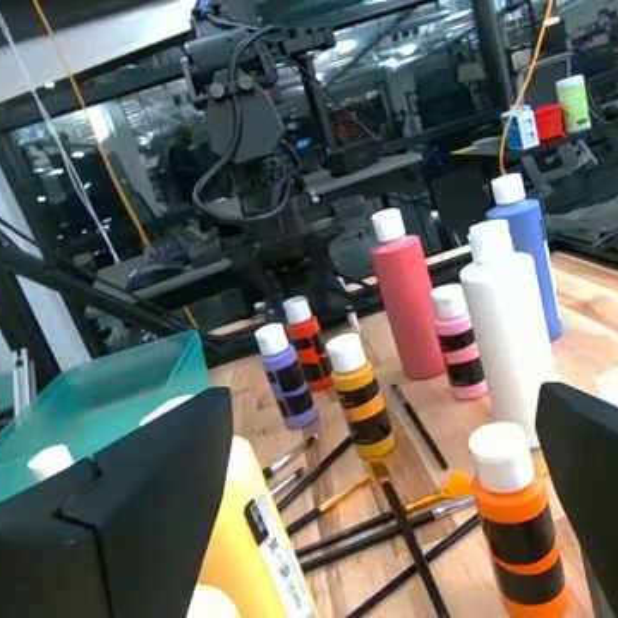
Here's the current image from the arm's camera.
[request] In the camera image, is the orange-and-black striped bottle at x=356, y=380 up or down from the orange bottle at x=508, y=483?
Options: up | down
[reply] up
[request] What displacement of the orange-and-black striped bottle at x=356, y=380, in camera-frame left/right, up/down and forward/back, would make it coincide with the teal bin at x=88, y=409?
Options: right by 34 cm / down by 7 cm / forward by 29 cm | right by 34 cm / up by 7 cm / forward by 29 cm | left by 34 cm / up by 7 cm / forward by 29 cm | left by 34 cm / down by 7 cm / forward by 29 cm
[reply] left by 34 cm / down by 7 cm / forward by 29 cm
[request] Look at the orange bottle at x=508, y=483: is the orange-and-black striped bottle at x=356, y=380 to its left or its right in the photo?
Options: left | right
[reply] left
